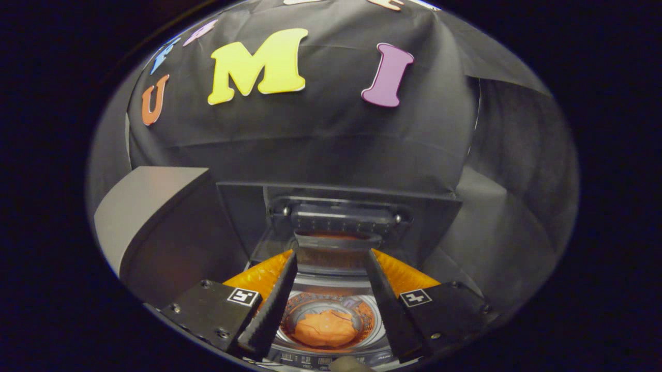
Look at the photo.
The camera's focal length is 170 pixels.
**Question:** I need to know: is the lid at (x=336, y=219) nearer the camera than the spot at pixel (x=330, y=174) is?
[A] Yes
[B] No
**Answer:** A

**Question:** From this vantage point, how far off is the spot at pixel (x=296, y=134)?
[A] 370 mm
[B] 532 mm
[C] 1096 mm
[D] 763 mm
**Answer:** B

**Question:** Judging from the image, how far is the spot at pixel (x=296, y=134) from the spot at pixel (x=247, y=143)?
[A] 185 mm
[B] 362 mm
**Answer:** A

